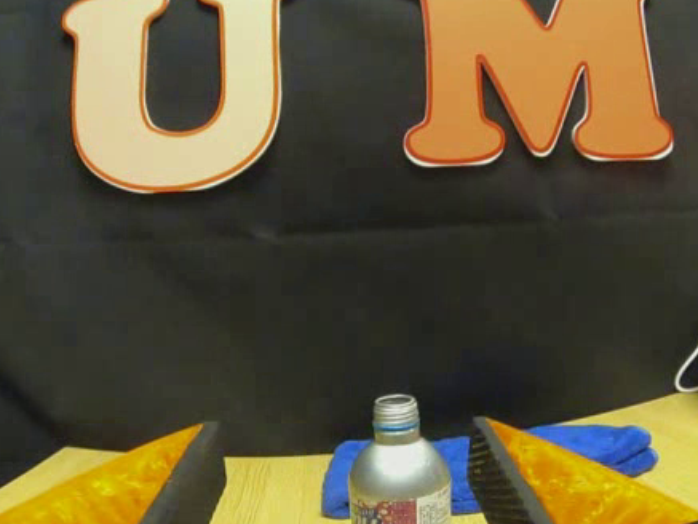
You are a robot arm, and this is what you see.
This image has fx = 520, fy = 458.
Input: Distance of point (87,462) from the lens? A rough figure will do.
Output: 57 cm
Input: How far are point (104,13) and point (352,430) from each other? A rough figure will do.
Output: 71 cm
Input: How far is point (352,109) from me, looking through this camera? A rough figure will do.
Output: 57 cm
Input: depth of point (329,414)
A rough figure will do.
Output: 62 cm
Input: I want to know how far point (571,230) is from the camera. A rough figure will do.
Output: 59 cm
